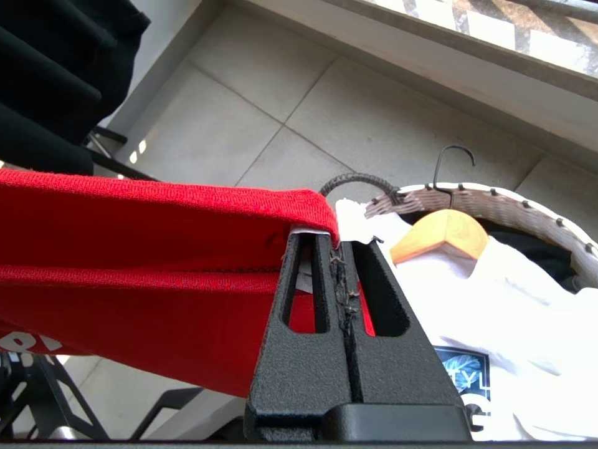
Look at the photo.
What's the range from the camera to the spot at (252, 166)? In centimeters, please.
116.3 cm
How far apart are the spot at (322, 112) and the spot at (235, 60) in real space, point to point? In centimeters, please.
46.7 cm
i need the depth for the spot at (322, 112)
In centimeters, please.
109.7 cm
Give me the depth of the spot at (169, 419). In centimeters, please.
74.0 cm
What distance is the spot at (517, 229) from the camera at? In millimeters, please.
507 mm
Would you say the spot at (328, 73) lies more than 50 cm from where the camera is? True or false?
true
